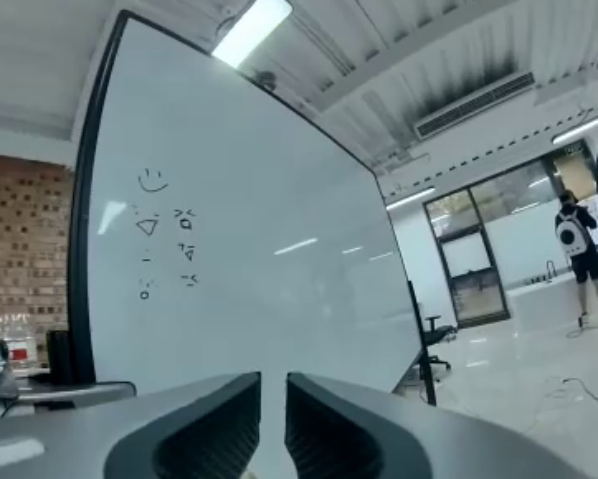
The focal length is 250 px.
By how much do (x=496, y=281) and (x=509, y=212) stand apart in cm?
106.5

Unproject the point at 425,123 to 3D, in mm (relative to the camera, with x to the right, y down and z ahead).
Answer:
(1160, -1071, 2077)

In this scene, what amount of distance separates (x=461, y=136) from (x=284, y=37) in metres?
2.527

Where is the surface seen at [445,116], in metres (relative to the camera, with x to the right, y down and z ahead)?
(1.312, -1.108, 1.974)

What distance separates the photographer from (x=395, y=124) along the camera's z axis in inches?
92.43

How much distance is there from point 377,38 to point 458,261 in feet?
10.937

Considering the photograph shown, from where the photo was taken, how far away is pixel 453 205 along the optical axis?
3.631 meters

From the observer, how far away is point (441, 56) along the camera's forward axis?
62.94 inches

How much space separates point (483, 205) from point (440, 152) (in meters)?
1.202

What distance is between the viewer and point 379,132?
8.003 ft

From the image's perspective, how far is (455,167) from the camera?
3.556 m

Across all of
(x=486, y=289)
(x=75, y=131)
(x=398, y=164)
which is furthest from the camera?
(x=486, y=289)

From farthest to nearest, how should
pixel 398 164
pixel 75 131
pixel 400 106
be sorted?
pixel 398 164, pixel 400 106, pixel 75 131

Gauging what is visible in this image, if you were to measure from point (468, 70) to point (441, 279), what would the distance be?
2.813 m

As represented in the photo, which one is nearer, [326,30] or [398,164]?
[326,30]

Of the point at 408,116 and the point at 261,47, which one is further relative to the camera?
the point at 408,116

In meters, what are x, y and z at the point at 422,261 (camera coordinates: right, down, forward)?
(1.902, 0.328, 3.656)

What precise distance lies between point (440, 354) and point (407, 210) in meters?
2.178

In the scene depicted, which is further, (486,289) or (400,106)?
(486,289)

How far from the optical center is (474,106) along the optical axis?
5.954ft

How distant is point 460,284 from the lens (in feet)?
11.521

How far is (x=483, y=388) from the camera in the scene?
160.5 cm

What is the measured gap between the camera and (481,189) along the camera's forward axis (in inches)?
135.76
